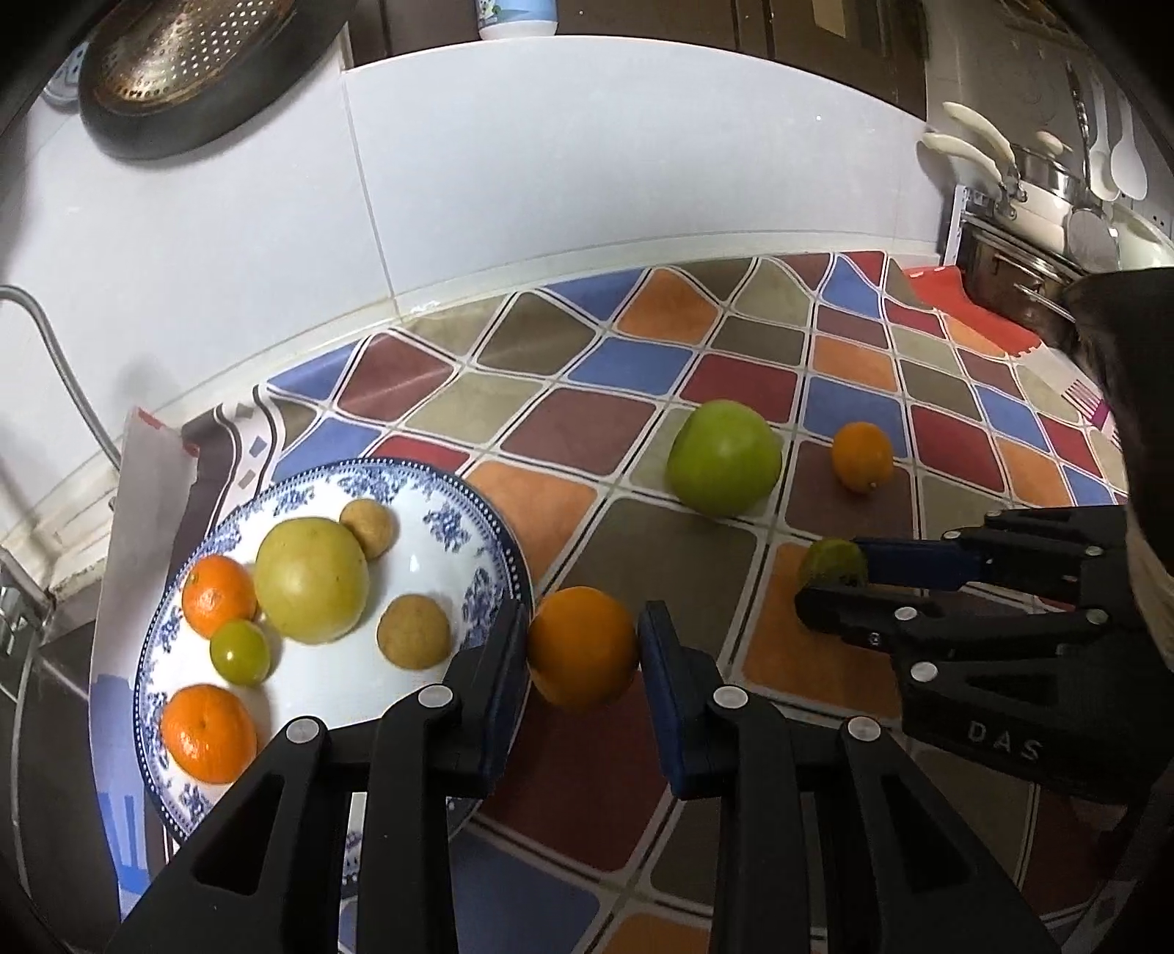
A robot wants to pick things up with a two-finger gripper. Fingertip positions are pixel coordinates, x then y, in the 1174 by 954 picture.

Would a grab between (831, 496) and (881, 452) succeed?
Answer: Yes

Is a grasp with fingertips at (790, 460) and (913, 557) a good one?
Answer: No

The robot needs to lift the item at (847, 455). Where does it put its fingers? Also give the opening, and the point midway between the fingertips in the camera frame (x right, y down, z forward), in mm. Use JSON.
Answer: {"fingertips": [[809, 450], [904, 496]], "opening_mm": 57, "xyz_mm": [139, -13, 197]}

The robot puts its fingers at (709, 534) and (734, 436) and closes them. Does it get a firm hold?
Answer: Yes

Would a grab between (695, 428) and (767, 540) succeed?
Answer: Yes

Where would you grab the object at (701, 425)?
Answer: [[658, 440], [798, 519]]

